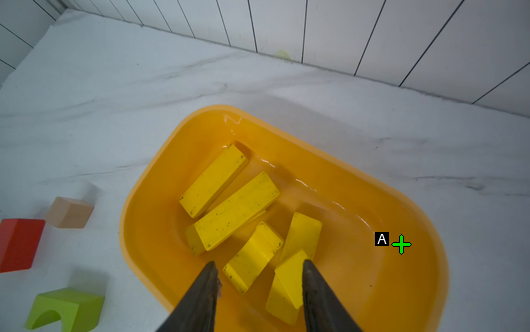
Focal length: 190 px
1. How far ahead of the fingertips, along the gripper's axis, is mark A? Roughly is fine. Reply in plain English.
Counting only the direction the gripper points, mark A is ahead of the jaw tips by 50 mm.
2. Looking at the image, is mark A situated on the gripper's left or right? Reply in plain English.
In this image, mark A sits on the gripper's right.
